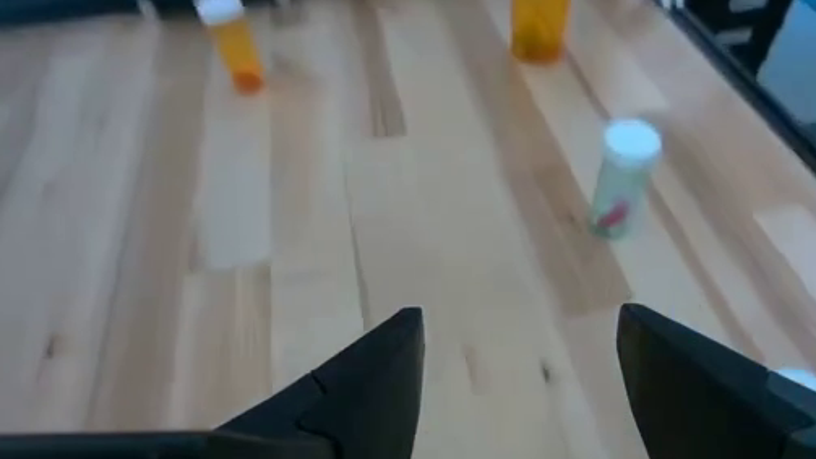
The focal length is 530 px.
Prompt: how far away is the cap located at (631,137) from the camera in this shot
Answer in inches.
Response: approximately 9.6 in

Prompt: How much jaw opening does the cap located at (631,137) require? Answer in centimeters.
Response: approximately 2.6 cm

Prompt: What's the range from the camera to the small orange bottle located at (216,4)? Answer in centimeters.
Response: approximately 32.6 cm

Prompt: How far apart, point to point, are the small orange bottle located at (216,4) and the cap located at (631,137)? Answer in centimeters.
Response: approximately 26.7 cm

